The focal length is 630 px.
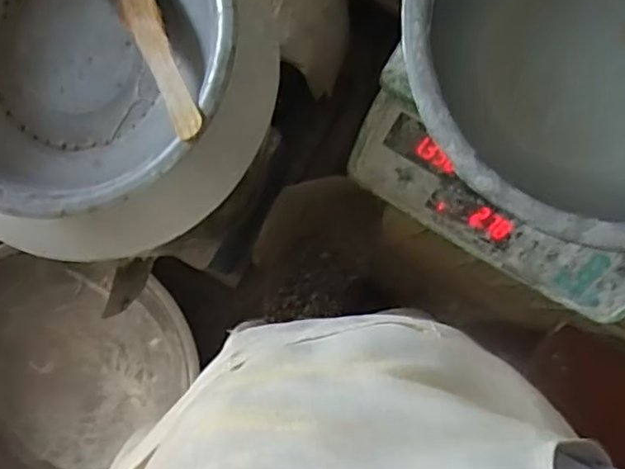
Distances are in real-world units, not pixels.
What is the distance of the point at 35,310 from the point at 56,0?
87.5 centimetres

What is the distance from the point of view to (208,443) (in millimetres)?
290

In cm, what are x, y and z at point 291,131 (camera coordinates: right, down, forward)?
(-4.7, -19.9, 124.7)

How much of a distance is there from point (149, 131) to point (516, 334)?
90.3 centimetres

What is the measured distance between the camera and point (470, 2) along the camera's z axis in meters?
0.594

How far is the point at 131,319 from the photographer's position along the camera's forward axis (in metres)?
1.267

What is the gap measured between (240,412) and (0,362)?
1.124m

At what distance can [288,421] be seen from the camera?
292 millimetres

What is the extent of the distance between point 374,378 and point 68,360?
111.6 cm

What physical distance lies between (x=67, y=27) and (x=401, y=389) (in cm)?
45.7

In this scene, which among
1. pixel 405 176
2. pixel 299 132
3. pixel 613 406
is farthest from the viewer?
pixel 299 132

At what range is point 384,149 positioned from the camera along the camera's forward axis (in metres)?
0.647

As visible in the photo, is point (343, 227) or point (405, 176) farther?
point (343, 227)

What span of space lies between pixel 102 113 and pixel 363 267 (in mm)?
813

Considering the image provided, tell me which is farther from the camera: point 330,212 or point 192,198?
point 330,212

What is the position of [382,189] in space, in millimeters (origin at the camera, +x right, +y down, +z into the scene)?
(69, -45, 666)

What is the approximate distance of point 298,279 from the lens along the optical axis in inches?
51.95

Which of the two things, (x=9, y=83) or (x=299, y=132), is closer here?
(x=9, y=83)

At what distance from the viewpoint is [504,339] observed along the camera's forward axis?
1262 millimetres

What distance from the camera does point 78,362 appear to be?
4.248 ft

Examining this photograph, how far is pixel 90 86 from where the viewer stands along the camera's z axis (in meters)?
0.575

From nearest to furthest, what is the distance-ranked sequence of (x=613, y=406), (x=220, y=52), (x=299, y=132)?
(x=220, y=52) < (x=613, y=406) < (x=299, y=132)

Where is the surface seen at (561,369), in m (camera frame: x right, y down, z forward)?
(0.296, 0.165, 0.803)
